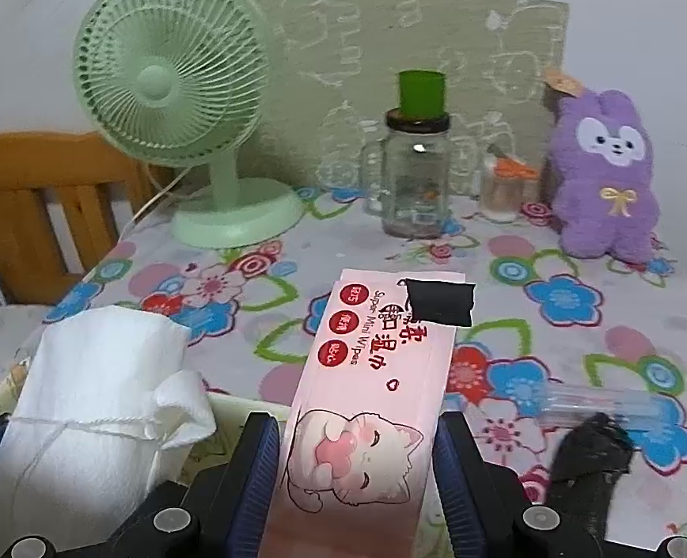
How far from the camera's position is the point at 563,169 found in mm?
536

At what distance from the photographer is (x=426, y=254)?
0.535 m

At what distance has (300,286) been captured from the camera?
0.494 meters

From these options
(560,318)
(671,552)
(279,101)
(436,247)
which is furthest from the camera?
(279,101)

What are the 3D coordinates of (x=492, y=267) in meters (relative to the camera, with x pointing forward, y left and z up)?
(0.509, -0.160, 0.013)

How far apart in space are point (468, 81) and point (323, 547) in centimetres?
60.3

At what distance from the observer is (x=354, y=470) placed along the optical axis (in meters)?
0.114

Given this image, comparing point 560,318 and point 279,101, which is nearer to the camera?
point 560,318

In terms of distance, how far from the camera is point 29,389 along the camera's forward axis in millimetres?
123

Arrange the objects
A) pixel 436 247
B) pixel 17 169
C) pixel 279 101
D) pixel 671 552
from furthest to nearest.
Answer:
pixel 17 169, pixel 279 101, pixel 436 247, pixel 671 552

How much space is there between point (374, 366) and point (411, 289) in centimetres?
2.8

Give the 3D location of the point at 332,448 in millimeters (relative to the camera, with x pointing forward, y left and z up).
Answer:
(118, 3, -43)

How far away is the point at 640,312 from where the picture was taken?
435mm

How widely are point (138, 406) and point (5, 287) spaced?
1.065 metres

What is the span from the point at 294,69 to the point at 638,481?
2.010 feet

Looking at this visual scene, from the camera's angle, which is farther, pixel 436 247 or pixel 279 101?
pixel 279 101

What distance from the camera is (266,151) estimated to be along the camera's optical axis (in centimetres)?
69.5

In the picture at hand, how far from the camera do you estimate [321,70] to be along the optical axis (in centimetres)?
61.5

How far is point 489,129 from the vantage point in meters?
0.617

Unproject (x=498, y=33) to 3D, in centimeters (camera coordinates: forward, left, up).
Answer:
(54.4, -19.4, 31.5)

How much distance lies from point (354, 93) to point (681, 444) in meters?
0.559

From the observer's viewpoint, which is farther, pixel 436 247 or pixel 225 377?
pixel 436 247

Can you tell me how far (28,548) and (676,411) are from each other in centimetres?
42.6
